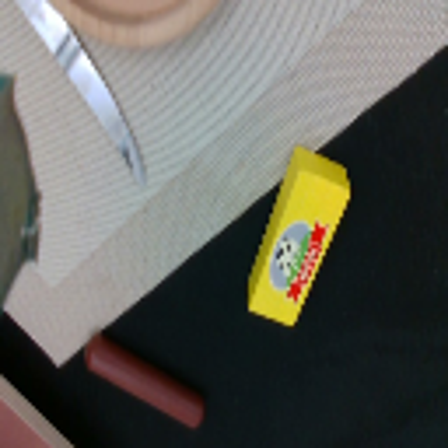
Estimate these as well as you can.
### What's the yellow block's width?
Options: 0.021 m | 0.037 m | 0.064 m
0.037 m

